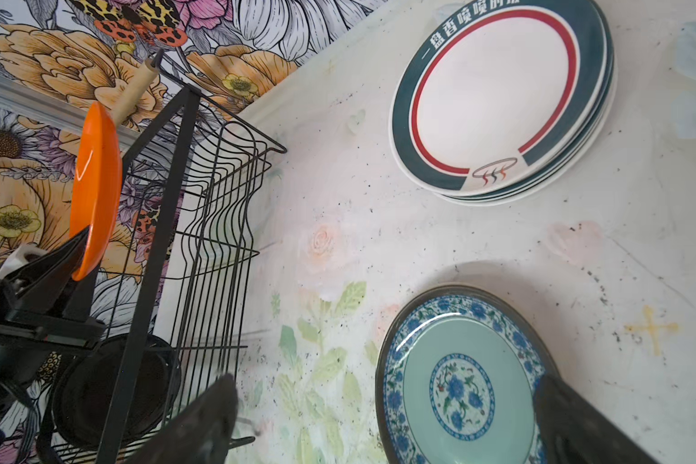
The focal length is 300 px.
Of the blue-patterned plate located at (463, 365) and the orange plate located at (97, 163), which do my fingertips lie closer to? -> The closer one is the blue-patterned plate.
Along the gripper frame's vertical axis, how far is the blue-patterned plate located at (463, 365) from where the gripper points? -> Move 0.112 m down.
